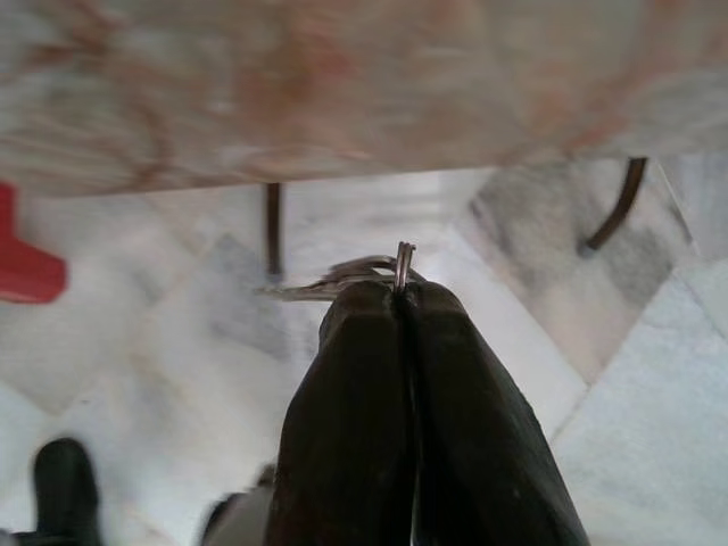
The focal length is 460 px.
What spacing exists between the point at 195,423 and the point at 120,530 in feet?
0.527

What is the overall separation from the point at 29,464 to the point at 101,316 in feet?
0.672

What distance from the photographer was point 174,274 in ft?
2.124

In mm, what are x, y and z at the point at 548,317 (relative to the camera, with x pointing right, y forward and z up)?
(296, 699, -76)

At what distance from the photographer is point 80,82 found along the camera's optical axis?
0.270 metres

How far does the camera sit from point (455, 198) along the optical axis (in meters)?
0.709

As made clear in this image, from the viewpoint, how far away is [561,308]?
0.703 m

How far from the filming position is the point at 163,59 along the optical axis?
0.262 metres

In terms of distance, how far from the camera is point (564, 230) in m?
0.718

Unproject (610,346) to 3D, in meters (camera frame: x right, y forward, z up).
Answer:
(0.396, 0.705, -0.121)

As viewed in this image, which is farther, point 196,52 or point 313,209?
point 313,209

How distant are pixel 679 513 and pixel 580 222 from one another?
468 mm

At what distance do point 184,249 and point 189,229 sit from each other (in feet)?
0.100

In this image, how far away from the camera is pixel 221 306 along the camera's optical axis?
64.7 cm

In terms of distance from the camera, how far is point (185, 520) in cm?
60.4

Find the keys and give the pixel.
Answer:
(358, 278)

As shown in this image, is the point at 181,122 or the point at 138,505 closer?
the point at 181,122

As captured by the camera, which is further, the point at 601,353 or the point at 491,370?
the point at 601,353
